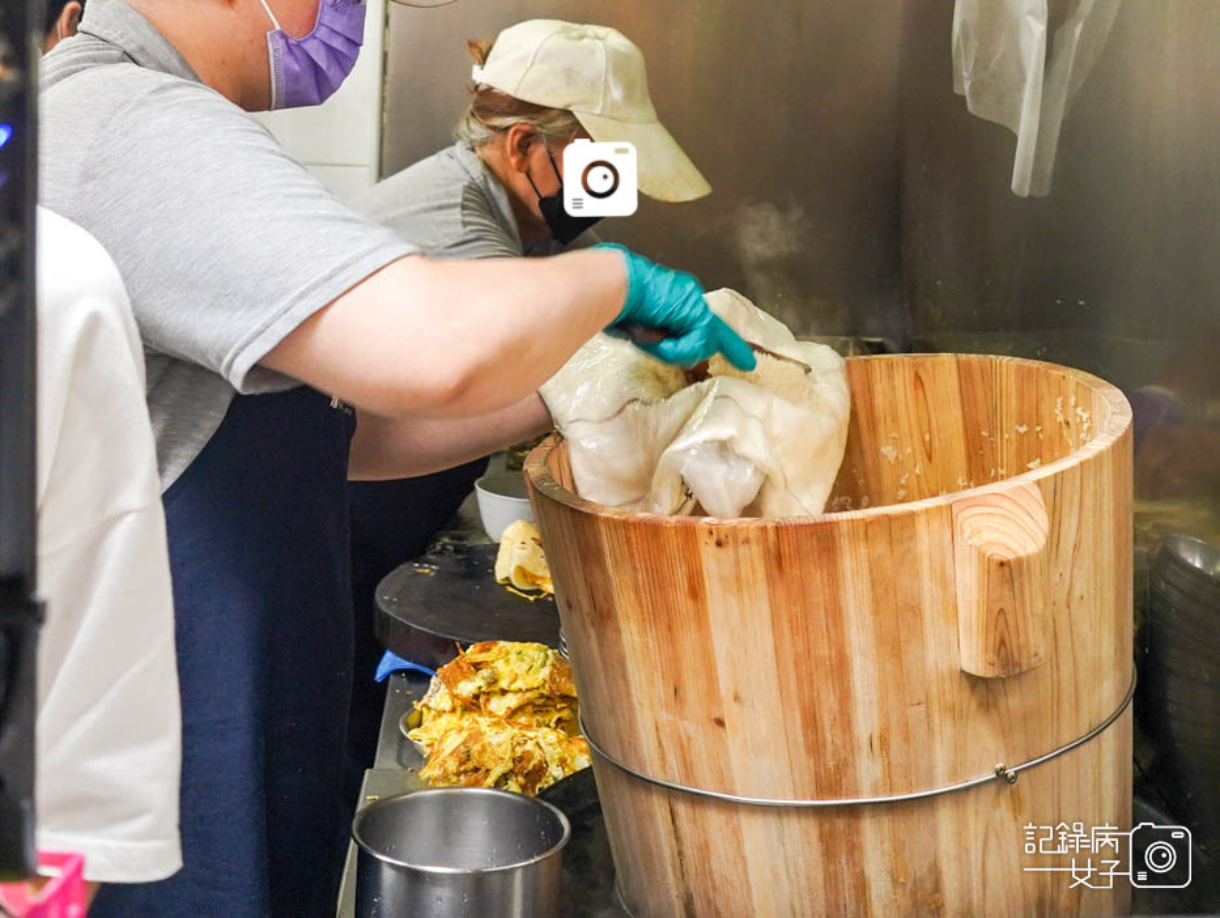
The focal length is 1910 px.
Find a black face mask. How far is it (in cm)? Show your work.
Pixel: (557, 212)
Edges: (547, 151), (573, 238)
Size in the image = √((573 - 547)² + (238 - 151)²) = 91 px
True size ≈ 10.8 cm
Distance = focal length · true size / size in the image = 1910 · 10.8 / 91 = 226.7 cm
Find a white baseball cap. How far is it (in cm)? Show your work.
Pixel: (594, 93)
Edges: (508, 28), (709, 187)
Size in the image = √((709 - 508)² + (187 - 28)²) = 256 px
True size ≈ 29.1 cm
Distance = focal length · true size / size in the image = 1910 · 29.1 / 256 = 217.1 cm
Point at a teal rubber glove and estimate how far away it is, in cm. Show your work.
Pixel: (675, 315)
Edges: (594, 246), (752, 369)
Size in the image = √((752 - 594)² + (369 - 246)²) = 200 px
True size ≈ 16.1 cm
Distance = focal length · true size / size in the image = 1910 · 16.1 / 200 = 153.8 cm
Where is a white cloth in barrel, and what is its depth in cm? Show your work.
Pixel: (706, 423)
Edges: (557, 425), (845, 423)
Size in the image = √((845 - 557)² + (425 - 423)²) = 288 px
True size ≈ 23.9 cm
Distance = focal length · true size / size in the image = 1910 · 23.9 / 288 = 158.5 cm
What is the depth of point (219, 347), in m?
1.365
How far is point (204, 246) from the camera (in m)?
1.355
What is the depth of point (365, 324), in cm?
133.9
